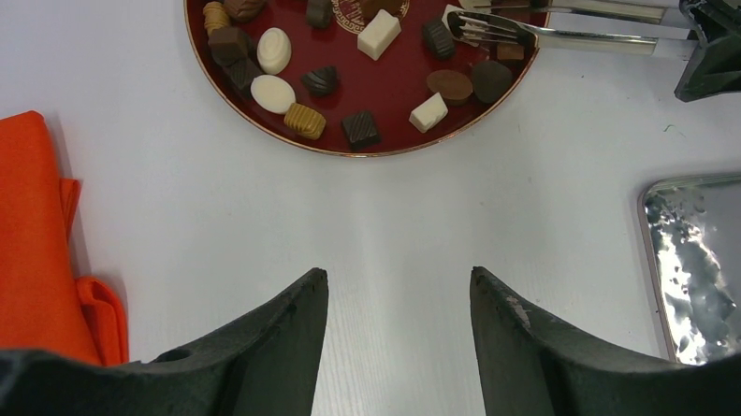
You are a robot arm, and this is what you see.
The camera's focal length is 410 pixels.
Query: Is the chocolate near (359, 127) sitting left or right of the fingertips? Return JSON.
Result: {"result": "left"}
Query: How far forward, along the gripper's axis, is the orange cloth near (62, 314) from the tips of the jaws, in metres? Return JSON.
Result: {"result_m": 0.058}
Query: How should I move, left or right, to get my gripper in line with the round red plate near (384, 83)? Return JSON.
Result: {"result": "left"}
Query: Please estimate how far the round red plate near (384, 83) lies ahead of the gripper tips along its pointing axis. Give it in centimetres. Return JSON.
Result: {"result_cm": 22.4}
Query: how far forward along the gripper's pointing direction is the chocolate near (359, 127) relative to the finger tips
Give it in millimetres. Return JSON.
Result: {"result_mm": 179}
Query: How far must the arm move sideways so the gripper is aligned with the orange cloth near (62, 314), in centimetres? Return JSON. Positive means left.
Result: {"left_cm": 25.1}
